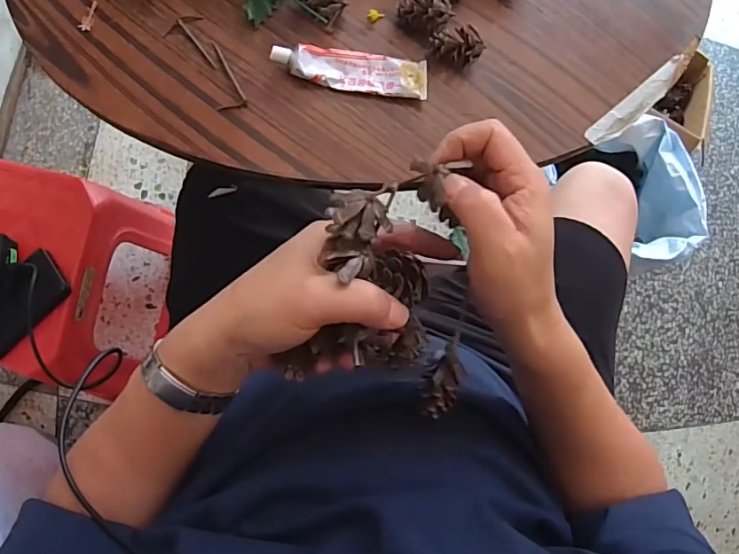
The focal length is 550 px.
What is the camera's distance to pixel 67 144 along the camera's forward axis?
3.599 feet

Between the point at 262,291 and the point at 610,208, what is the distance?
50.1 cm

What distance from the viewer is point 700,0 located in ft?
1.49

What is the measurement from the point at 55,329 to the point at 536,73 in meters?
0.63

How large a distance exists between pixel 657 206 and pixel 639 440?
27.54 inches

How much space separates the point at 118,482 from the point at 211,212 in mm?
332

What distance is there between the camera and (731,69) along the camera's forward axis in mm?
1260

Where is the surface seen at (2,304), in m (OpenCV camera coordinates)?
(-0.453, 0.047, 0.566)

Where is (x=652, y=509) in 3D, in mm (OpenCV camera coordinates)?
(211, 179, 343)

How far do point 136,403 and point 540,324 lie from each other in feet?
0.85

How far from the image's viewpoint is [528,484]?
35.7 cm

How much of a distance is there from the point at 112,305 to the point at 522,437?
0.95 meters

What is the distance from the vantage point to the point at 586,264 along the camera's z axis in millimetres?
584

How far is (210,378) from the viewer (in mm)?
322

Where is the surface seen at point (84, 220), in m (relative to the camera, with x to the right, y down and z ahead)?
(-0.363, -0.066, 0.626)

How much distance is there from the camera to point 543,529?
346 mm

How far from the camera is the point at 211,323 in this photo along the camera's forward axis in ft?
1.01

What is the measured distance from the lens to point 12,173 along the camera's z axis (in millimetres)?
624
